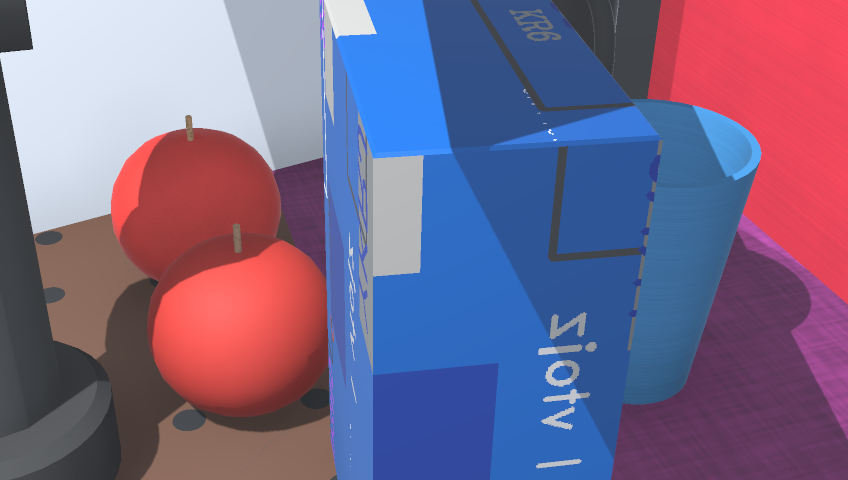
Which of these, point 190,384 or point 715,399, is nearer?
point 190,384

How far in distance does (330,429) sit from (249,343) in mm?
47

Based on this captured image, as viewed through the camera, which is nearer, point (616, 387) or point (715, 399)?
point (616, 387)

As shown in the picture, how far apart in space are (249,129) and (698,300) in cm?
24.6

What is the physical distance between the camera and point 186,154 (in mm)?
438

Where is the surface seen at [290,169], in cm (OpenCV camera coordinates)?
(-6.7, -3.5, 56.2)

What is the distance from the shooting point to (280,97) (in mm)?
541

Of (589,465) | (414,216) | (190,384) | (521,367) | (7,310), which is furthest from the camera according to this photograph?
(190,384)

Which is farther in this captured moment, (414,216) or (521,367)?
(521,367)

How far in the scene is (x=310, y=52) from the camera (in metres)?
0.539

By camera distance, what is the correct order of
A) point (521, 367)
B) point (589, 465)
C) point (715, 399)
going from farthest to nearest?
point (715, 399), point (589, 465), point (521, 367)

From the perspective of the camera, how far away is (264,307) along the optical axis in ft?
1.207

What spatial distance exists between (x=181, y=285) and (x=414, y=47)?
147mm

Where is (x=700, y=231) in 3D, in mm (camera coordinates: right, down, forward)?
(91, -3, 367)

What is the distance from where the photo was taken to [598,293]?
0.811 ft

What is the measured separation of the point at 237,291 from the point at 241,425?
5.7cm

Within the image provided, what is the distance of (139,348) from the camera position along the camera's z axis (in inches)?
17.08

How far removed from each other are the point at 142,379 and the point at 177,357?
0.054 metres

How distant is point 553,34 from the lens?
275 millimetres

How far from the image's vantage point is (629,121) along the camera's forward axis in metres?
0.234

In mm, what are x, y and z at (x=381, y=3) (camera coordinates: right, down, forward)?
(-11, -61, 291)

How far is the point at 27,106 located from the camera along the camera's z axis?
474 millimetres

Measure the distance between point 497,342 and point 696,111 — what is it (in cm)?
18.8
